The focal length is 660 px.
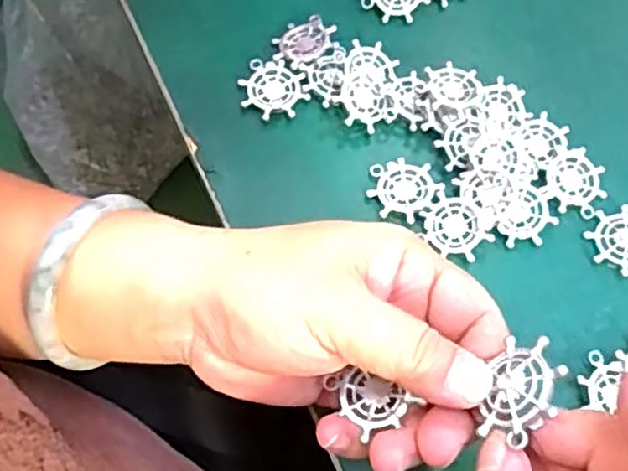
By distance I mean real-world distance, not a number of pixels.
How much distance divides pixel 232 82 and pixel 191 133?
33 mm

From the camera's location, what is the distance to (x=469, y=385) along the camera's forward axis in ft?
0.669

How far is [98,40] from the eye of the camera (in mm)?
941

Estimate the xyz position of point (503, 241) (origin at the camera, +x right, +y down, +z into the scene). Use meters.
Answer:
(0.086, 0.003, 0.300)

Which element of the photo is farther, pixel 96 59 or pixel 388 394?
pixel 96 59

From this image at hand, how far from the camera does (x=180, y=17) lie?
342 mm

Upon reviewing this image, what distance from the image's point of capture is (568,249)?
0.301 m

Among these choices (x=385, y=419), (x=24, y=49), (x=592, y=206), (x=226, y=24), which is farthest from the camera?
(x=24, y=49)

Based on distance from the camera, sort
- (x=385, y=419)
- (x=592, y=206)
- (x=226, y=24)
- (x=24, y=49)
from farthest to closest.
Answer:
(x=24, y=49)
(x=226, y=24)
(x=592, y=206)
(x=385, y=419)

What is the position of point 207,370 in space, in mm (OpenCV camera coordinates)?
(-37, 46, 228)

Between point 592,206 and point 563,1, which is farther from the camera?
point 563,1

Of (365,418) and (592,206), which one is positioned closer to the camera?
(365,418)

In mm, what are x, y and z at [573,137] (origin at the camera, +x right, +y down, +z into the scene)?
(125, -47, 320)

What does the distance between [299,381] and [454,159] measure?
13.5cm

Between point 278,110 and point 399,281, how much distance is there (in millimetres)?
132

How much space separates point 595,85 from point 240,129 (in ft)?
0.598

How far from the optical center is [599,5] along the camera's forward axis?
0.361 metres

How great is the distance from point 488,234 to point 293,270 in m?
0.127

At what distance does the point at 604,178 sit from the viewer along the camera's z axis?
313 mm

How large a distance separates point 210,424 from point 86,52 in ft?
2.388

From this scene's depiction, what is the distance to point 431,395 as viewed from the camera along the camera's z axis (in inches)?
8.02

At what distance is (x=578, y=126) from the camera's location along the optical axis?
0.325 metres

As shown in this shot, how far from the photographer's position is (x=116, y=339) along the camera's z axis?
237 mm
